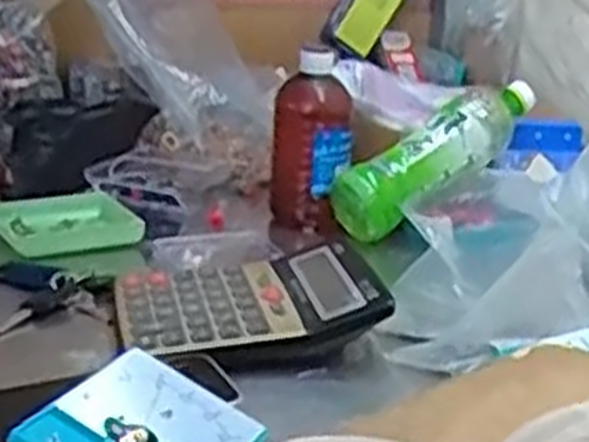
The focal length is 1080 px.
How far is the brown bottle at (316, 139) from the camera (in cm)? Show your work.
Edge pixels: (317, 45), (308, 232)
Physical span ≈ 18.0 cm
Span in pixels = √((317 - 308)² + (232 - 45)²) = 187 px
Depth = focal length · physical span / span in pixels = 1080 · 18.0 / 187 = 104.0 cm
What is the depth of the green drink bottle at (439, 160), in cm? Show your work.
Edge pixels: (336, 221), (528, 85)
Physical span ≈ 22.2 cm
Span in pixels = √((528 - 336)² + (221 - 85)²) = 235 px
Depth = focal length · physical span / span in pixels = 1080 · 22.2 / 235 = 102.0 cm
